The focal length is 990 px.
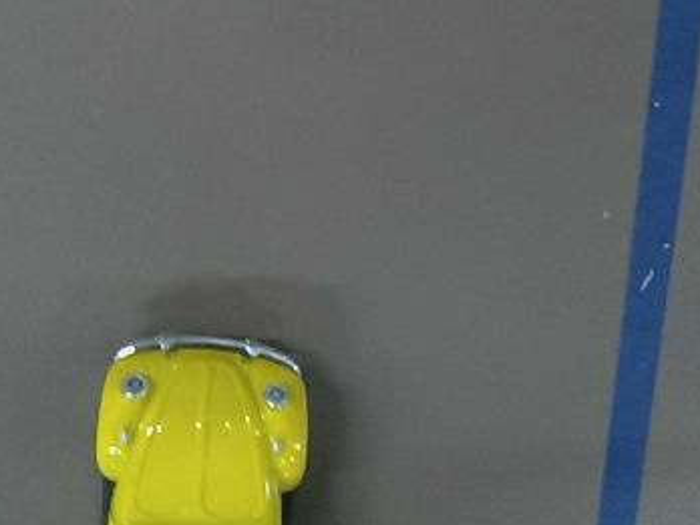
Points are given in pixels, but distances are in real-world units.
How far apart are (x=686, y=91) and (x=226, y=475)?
126 millimetres

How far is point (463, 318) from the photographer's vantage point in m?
0.22

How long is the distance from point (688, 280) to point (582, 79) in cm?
5.3

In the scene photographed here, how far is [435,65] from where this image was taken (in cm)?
20.2

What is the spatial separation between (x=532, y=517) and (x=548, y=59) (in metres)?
0.11

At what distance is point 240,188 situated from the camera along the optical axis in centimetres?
21.2

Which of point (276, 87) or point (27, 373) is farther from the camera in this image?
point (27, 373)

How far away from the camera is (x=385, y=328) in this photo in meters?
0.22

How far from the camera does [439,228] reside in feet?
0.71

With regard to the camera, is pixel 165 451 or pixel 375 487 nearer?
pixel 165 451

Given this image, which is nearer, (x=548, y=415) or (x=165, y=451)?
(x=165, y=451)

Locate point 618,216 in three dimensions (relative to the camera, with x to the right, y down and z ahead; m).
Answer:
(0.059, -0.010, 0.215)

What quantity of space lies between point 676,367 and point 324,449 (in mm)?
84

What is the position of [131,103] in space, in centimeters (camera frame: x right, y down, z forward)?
(-4.6, -3.3, 20.5)

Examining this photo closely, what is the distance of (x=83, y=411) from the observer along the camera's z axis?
232 mm

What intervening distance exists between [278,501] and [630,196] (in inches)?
3.98

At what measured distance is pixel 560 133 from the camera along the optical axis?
208 mm

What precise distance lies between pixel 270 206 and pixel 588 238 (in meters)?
0.07

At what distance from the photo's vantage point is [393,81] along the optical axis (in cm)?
20.4

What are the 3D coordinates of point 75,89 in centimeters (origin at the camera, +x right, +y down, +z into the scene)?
(-5.7, -3.6, 20.4)

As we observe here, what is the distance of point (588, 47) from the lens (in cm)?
20.1
